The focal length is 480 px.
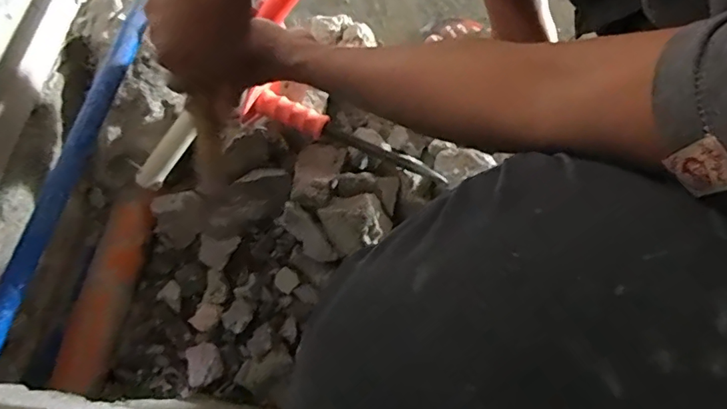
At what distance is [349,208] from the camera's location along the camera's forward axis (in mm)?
535

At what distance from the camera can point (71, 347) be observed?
1.696ft

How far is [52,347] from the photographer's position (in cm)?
51.4

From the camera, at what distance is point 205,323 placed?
55.3cm

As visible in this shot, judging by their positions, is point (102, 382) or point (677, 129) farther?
point (102, 382)

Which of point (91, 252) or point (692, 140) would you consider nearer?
point (692, 140)

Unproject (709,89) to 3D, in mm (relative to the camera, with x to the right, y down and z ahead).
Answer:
(117, -39, 163)

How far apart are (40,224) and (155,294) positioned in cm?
20.8

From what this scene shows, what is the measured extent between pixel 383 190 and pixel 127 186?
30.4 centimetres

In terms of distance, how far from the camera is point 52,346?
0.514 metres

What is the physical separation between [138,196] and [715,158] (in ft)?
1.840

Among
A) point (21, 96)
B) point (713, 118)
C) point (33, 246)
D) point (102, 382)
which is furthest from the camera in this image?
point (102, 382)

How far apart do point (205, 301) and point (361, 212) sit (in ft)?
0.716

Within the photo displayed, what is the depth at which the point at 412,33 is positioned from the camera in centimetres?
71.2

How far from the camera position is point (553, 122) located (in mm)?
237

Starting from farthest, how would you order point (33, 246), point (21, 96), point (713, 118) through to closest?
point (21, 96)
point (33, 246)
point (713, 118)

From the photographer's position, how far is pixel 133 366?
55.0cm

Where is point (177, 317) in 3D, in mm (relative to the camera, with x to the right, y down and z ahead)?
(-219, 133, 566)

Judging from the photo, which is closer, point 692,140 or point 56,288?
point 692,140

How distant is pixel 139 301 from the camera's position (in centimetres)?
56.3

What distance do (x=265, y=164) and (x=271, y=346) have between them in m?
0.216

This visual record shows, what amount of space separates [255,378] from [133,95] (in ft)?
1.116

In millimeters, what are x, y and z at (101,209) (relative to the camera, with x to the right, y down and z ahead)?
(-313, 6, 572)
